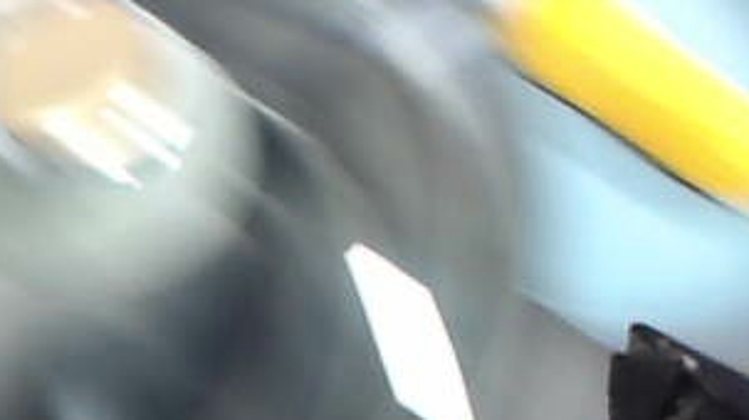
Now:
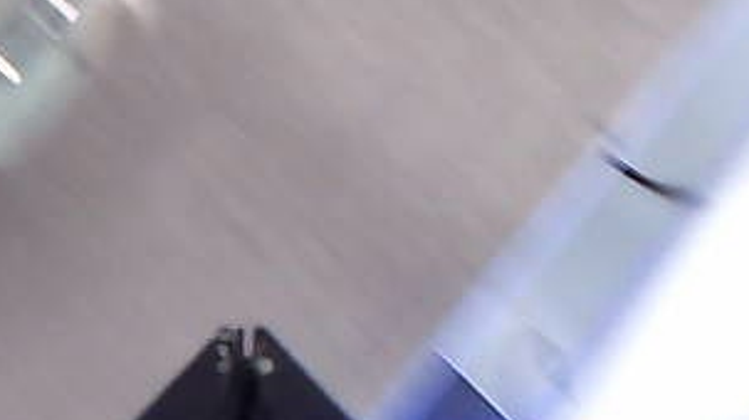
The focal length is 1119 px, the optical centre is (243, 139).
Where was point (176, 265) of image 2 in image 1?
out of view
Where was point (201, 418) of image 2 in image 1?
on the gripper
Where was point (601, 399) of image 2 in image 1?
out of view
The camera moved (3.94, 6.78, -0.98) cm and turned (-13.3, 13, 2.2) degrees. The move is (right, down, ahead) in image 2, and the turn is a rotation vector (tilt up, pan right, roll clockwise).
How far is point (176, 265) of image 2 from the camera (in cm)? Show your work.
In image 1: out of view, so can't triangulate
Depth ≈ 39.4 cm
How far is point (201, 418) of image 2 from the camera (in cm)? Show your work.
In image 1: it moves with the camera, so can't triangulate
Depth ≈ 10.5 cm
